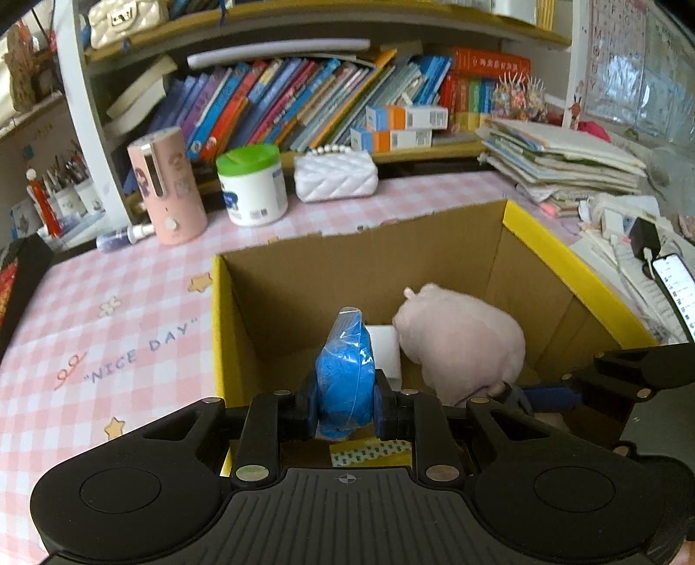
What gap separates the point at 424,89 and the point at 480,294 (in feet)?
1.56

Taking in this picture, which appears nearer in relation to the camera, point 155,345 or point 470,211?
point 470,211

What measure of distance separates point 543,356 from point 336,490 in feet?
0.85

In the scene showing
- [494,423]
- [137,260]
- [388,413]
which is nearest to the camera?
[494,423]

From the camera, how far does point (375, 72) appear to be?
0.49m

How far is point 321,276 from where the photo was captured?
24.4 centimetres

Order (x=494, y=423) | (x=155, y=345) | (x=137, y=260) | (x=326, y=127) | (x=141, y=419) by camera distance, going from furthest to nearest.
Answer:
(x=326, y=127), (x=137, y=260), (x=155, y=345), (x=141, y=419), (x=494, y=423)

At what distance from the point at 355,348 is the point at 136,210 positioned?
543 millimetres

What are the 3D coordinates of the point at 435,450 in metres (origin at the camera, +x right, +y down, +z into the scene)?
(0.020, 0.035, 0.068)

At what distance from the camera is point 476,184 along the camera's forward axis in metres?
0.55

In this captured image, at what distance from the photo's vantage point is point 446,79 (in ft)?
1.74

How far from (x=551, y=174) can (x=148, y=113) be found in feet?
2.26

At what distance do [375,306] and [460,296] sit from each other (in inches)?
2.96

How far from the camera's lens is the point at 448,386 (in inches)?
8.41

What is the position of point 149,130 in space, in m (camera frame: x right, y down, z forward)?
(-0.363, -0.308, 0.449)

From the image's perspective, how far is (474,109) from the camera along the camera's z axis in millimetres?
641

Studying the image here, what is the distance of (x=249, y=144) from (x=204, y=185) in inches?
4.57

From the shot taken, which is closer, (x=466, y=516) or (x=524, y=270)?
(x=466, y=516)

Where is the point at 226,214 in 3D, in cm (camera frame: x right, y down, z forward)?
(-20.5, -14.3, 50.1)

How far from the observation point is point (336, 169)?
463 mm

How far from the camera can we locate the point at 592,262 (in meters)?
0.38

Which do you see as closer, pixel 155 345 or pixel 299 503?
pixel 299 503

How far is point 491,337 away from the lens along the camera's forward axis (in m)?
0.21
